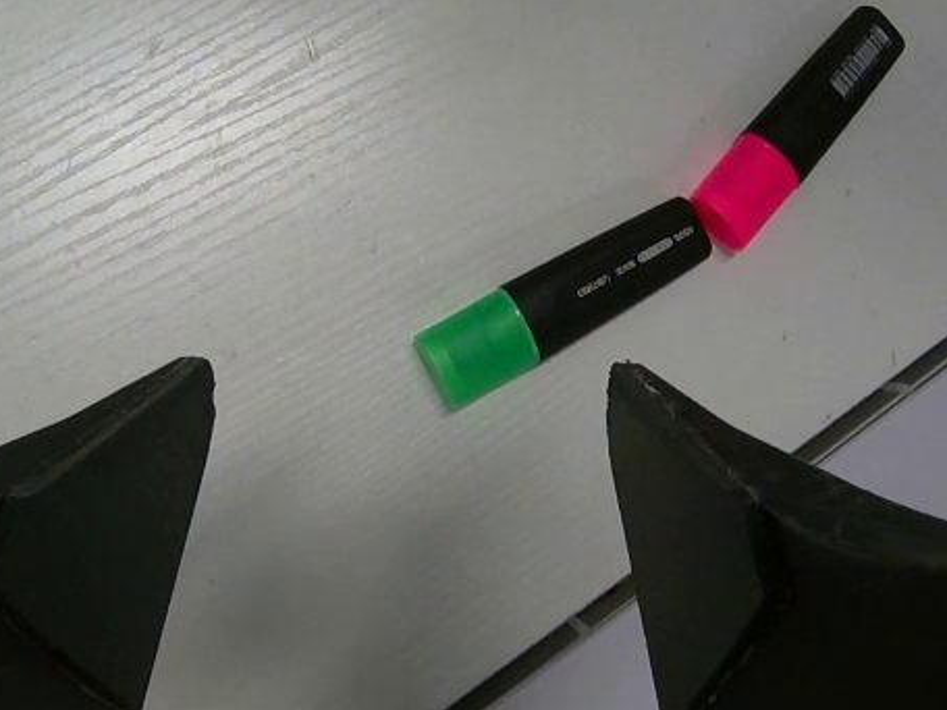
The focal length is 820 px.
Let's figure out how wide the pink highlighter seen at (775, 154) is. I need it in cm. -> I'd estimate 2.6 centimetres.
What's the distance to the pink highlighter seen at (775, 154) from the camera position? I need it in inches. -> Looks like 10.9 inches.
